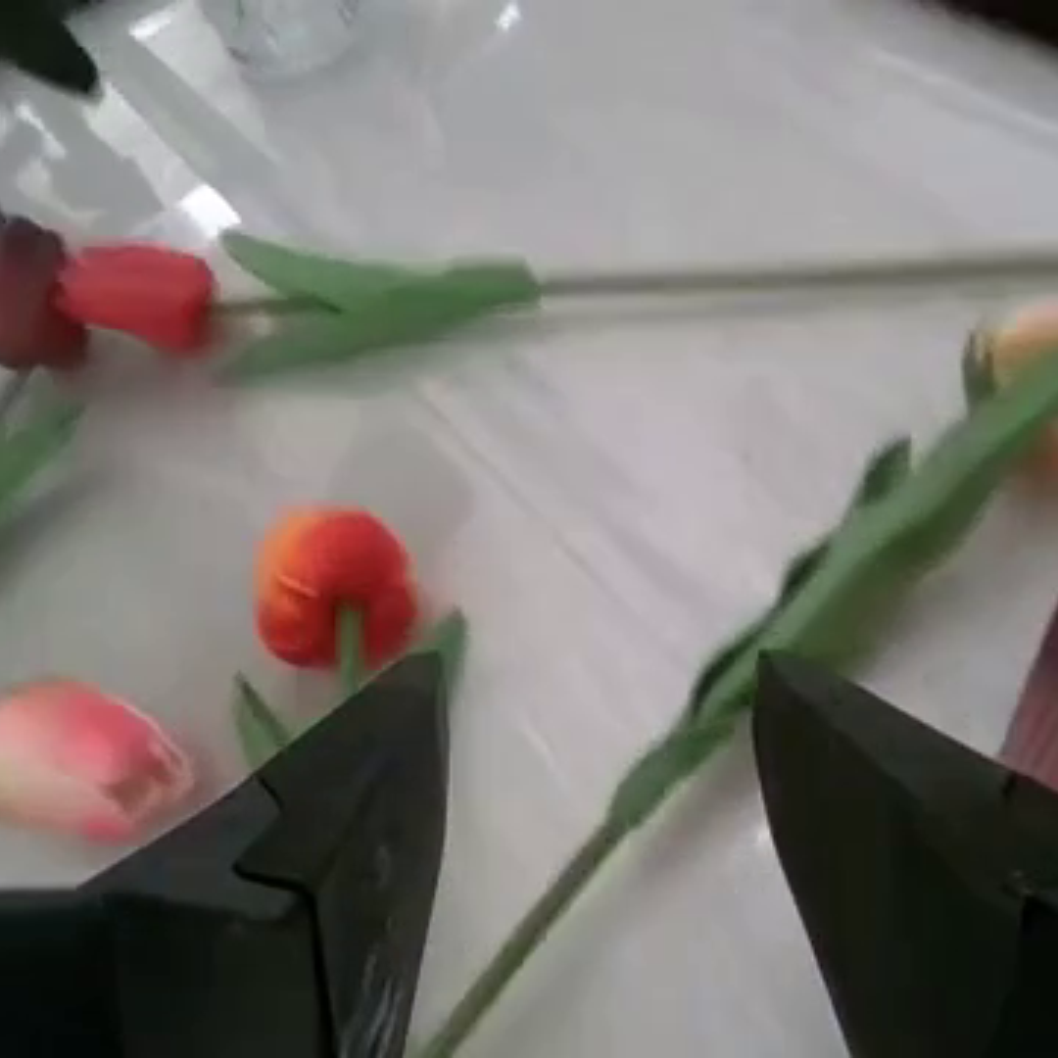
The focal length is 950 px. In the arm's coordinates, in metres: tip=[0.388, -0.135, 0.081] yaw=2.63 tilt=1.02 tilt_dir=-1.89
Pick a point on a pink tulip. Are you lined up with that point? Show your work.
Pink tulip: at (74, 762)
Going straight down, the gripper lands at: (702, 890)
Error right in the picture: about -0.117 m
Error up in the picture: about 0.024 m
Picture right, in the arm's axes = (cos(yaw), sin(yaw)) = (cos(2.63), sin(2.63)) = (-0.872, 0.490)
Picture up, in the arm's axes = (-sin(yaw), cos(yaw)) = (-0.490, -0.872)
Move = error right * picture right + error up * picture up = -0.117 * (-0.872, 0.490) + 0.024 * (-0.490, -0.872) = (0.090, -0.078) m
New position = tip + move = (0.388, -0.135) + (0.090, -0.078) = (0.478, -0.213) m
Distance to move = sqrt(0.090^2 + (-0.078)^2) = 0.119 m
Lined up (within 0.02 m)? 0.119 >= 0.02, so no
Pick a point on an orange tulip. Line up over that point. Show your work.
Orange tulip: at (330, 592)
Going straight down, the gripper lands at: (702, 890)
Error right in the picture: about -0.067 m
Error up in the picture: about 0.058 m
Picture right, in the arm's axes = (cos(yaw), sin(yaw)) = (cos(2.63), sin(2.63)) = (-0.872, 0.490)
Picture up, in the arm's axes = (-sin(yaw), cos(yaw)) = (-0.490, -0.872)
Move = error right * picture right + error up * picture up = -0.067 * (-0.872, 0.490) + 0.058 * (-0.490, -0.872) = (0.030, -0.083) m
New position = tip + move = (0.388, -0.135) + (0.030, -0.083) = (0.418, -0.218) m
Distance to move = sqrt(0.030^2 + (-0.083)^2) = 0.088 m
Already lined up (within 0.02 m)? 0.088 >= 0.02, so no
